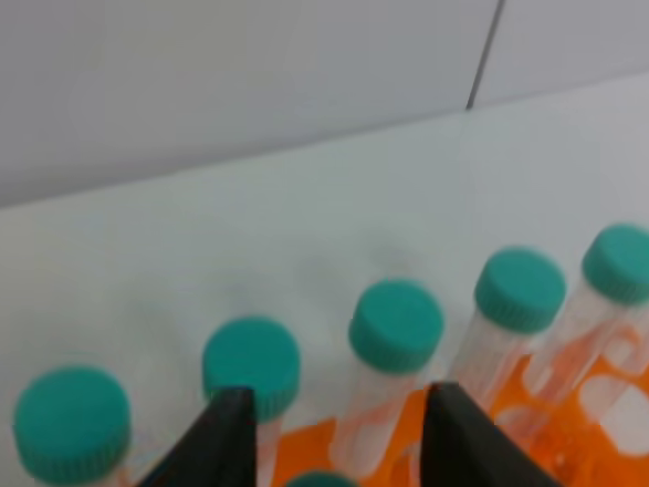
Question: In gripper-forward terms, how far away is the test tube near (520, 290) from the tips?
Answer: Around 1.8 in

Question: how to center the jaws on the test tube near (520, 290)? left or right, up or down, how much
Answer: 1.7 in to the right, 0.3 in up

